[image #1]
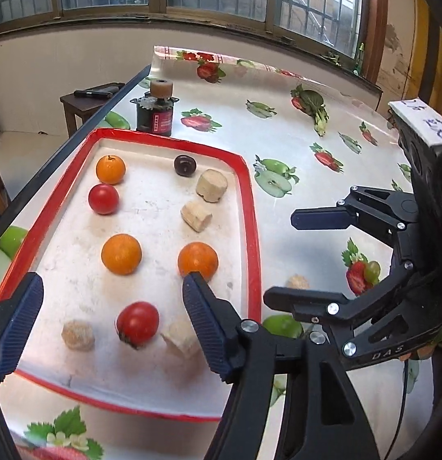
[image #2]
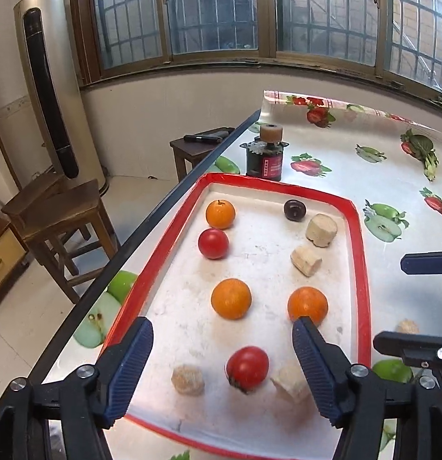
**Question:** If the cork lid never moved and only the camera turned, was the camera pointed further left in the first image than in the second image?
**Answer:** no

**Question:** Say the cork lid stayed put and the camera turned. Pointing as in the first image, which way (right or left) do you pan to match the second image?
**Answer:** left

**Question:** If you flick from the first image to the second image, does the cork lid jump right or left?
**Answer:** right

